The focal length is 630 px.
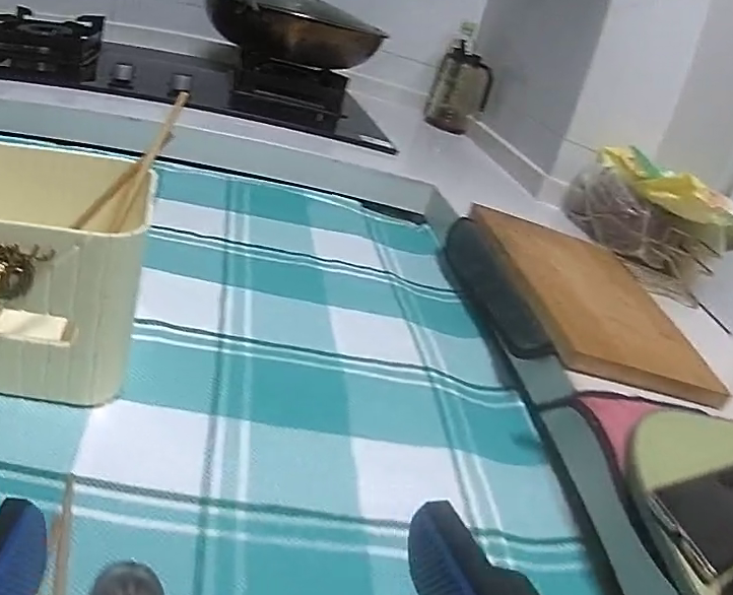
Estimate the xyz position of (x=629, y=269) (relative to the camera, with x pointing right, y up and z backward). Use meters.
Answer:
(0.349, 0.040, -0.769)

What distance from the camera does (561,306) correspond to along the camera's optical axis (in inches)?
22.17

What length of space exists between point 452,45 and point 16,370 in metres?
1.241

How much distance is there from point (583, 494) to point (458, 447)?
105 mm

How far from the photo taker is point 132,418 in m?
0.374

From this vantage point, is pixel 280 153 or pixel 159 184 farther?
pixel 280 153

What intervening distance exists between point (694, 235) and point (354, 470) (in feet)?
2.227

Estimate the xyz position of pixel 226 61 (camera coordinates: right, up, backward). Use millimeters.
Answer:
(-273, 498, -1219)

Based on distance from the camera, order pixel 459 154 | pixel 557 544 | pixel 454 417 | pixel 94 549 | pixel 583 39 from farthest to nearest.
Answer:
pixel 459 154
pixel 583 39
pixel 454 417
pixel 557 544
pixel 94 549

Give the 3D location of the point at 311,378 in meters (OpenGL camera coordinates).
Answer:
(-0.042, -0.062, -0.474)

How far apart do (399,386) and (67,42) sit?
0.793 metres

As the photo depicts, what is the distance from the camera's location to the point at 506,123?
3.803 ft

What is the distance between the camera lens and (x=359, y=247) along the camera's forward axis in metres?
0.730

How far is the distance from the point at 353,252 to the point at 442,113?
689mm

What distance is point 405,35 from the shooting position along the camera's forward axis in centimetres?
131.1

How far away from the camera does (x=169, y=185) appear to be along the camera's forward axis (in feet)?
2.308

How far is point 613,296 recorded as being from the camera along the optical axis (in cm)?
64.9

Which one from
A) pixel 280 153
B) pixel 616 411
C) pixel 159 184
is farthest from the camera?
pixel 280 153

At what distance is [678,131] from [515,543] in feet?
2.775

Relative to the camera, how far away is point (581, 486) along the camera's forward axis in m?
0.440

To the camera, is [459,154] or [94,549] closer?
[94,549]

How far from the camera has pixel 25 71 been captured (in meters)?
0.788

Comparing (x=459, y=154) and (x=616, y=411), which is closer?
(x=616, y=411)
